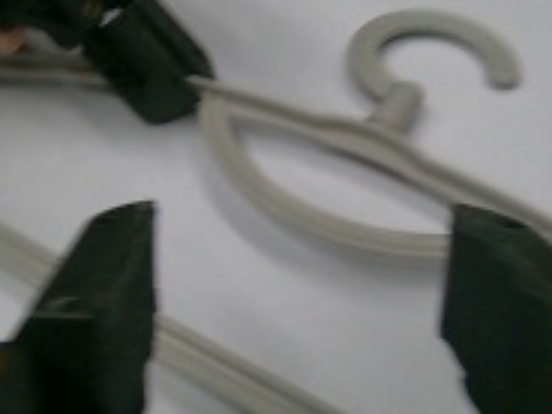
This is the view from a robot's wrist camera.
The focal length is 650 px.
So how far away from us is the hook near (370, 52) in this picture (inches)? 10.2 in
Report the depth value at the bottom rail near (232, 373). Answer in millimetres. 174 mm
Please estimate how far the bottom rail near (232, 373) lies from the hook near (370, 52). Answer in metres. 0.143 m
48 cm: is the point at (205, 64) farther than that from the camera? no
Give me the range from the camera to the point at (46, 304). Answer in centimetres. 7.1 cm
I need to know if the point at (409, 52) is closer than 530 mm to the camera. yes
